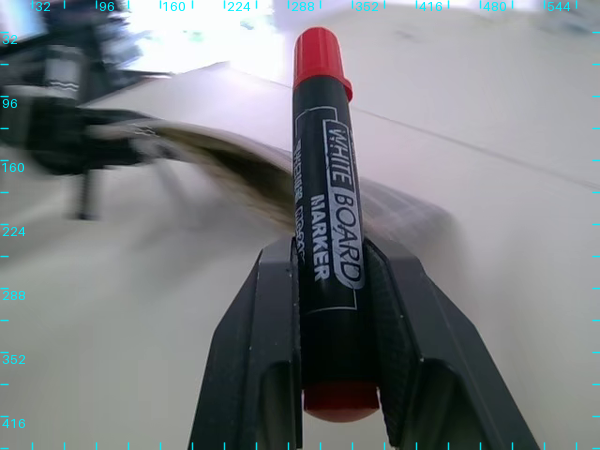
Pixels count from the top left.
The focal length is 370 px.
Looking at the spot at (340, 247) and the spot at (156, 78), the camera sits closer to the spot at (340, 247).
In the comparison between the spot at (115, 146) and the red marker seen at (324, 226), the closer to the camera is the red marker seen at (324, 226).
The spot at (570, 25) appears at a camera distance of 47cm.
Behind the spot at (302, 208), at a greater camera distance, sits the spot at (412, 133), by 25cm.
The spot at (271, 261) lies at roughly 8cm from the camera.
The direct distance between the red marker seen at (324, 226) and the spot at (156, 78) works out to 66cm.
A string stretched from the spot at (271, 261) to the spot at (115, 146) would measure 22cm.
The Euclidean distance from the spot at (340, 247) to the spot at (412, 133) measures 29cm.
